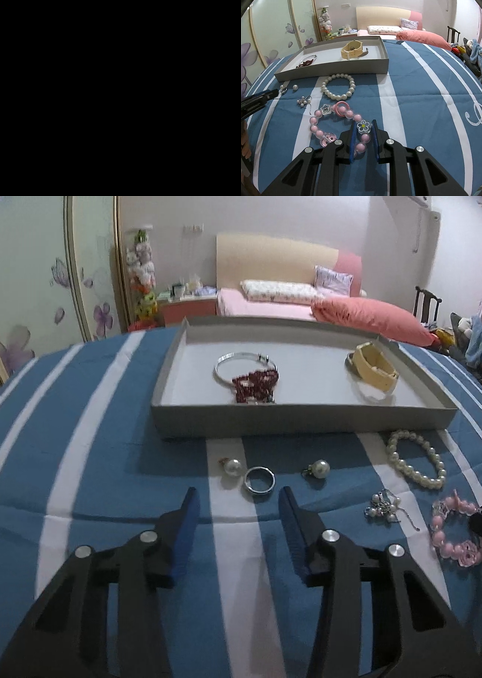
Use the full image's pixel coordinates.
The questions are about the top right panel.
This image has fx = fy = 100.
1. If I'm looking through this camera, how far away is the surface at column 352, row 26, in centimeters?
Around 172.4 centimeters.
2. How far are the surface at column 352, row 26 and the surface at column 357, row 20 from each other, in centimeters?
Looks like 20.3 centimeters.
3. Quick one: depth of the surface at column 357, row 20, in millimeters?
Depth: 1578 millimeters.
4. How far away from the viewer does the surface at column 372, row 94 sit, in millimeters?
I'd estimate 165 millimeters.
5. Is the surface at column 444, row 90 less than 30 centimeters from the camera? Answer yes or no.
yes
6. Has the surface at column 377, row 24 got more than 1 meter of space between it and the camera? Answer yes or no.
yes
